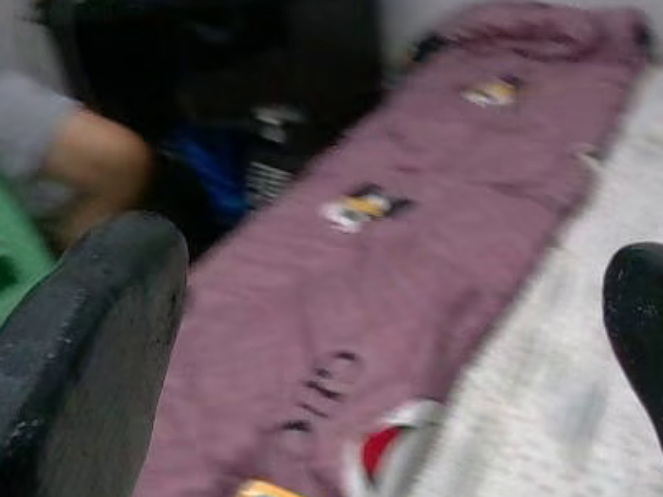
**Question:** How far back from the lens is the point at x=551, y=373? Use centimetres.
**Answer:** 61.8 cm

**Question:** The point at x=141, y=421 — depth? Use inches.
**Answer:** 3.4 in

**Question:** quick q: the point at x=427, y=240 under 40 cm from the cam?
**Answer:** no

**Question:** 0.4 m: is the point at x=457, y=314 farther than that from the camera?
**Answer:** yes

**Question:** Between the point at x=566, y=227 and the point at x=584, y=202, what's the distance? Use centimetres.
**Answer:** 6.9 cm

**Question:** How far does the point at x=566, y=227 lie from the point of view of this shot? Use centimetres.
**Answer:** 83.4 cm

